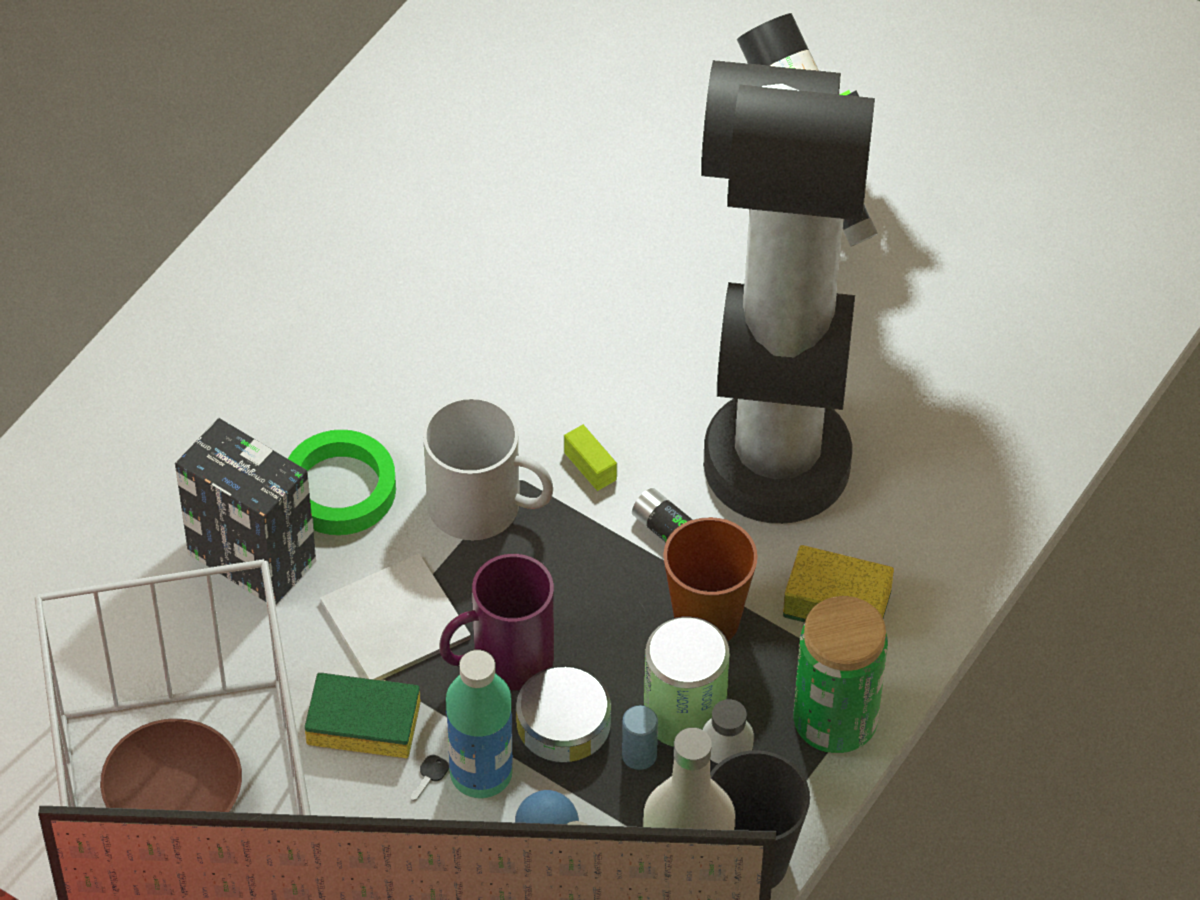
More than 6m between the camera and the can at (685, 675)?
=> no
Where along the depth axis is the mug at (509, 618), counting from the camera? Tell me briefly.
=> Around 3.43m.
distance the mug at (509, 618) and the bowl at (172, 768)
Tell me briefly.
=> Best guess: 0.34m.
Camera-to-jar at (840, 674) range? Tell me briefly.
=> Estimated at 3.25m.
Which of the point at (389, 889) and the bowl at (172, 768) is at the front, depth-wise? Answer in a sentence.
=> The point at (389, 889) is in front.
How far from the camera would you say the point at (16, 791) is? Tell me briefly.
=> About 3.33m from the camera.
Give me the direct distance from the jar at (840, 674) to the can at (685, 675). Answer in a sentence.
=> That's roughly 0.14m.
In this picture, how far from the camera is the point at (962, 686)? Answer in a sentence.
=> That's 4.27m.
